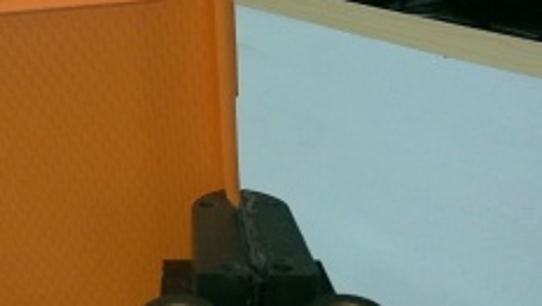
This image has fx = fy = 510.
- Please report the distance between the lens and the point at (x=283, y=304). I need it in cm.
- approx. 7.7 centimetres
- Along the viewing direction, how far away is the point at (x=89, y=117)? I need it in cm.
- approx. 11.5 centimetres
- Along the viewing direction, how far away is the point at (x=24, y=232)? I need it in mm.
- approx. 122 millimetres
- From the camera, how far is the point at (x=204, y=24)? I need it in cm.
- approx. 11.0 centimetres
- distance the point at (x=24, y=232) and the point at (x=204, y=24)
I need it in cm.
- approx. 6.9 centimetres
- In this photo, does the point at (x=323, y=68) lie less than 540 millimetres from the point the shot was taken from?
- yep
